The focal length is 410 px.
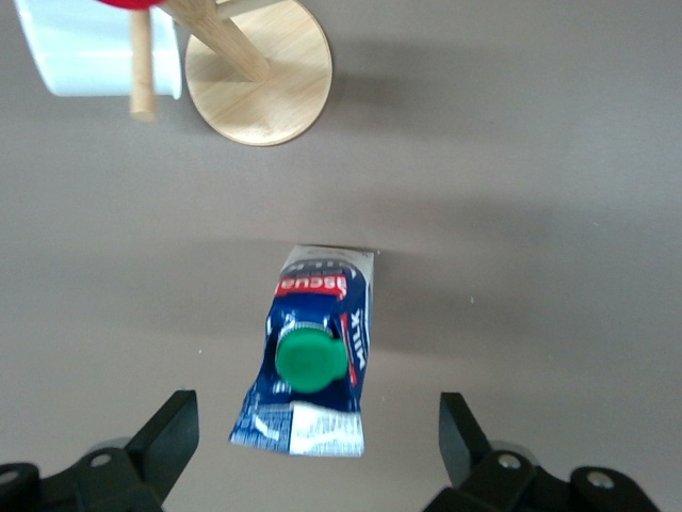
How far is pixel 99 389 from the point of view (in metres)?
0.434

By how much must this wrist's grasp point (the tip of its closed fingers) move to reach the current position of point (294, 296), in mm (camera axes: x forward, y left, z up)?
(54, 16, 44)

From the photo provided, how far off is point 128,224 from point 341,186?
207mm

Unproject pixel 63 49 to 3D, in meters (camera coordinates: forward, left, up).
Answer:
(0.202, 0.139, 0.104)

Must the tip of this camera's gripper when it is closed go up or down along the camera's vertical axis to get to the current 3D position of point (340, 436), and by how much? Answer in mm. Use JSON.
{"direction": "down", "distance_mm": 27}

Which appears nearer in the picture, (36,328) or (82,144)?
(82,144)

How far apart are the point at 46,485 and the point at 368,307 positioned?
205mm

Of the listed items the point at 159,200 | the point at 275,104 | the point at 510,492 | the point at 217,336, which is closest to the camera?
the point at 510,492

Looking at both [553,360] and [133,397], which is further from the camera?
[133,397]

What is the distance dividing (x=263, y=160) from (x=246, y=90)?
6.1 centimetres

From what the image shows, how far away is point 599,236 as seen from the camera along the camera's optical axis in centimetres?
37.9

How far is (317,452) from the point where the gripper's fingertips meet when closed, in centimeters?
5.5

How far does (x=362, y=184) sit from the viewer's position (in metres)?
0.377

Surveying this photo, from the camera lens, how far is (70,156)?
38.1 centimetres

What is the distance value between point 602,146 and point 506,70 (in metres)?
0.109

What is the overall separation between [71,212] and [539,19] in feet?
1.490

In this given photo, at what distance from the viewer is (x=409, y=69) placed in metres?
0.354

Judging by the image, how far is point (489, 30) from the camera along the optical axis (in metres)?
0.344

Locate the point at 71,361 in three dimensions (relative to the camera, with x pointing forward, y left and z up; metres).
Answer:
(0.427, 0.285, -0.105)

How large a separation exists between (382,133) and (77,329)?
1.184 ft

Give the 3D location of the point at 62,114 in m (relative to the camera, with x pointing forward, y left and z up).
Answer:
(0.373, 0.257, 0.133)

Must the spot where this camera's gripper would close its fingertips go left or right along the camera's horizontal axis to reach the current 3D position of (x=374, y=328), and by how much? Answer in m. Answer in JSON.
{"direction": "right", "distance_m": 0.040}

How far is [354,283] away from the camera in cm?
24.7

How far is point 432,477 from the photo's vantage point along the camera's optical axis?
44.3 cm

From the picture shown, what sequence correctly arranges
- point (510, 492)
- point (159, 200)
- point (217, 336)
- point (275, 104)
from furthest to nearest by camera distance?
point (217, 336) → point (159, 200) → point (275, 104) → point (510, 492)

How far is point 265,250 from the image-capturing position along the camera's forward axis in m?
0.393

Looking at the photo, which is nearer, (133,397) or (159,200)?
(159,200)
